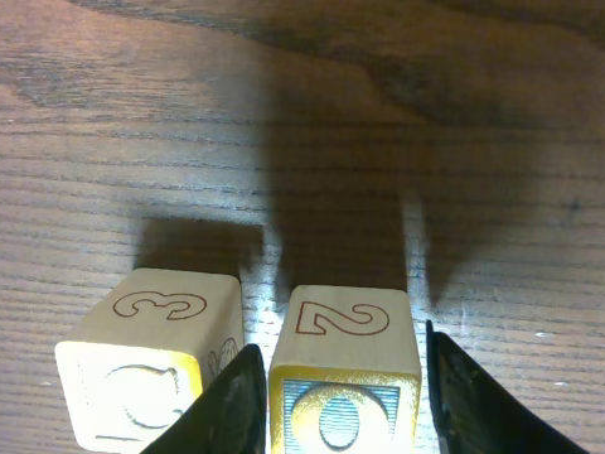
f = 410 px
**Give me the depth of the point at (185, 151). Use cm.**
9.7

**Taking depth into account, what's the distance between the point at (185, 151) and the point at (579, 186), in cm?**
9.0

**The point at (431, 59) is less than 10 cm from camera, true?**
yes

**i need the depth for the point at (304, 131)
Use cm.**
9.1

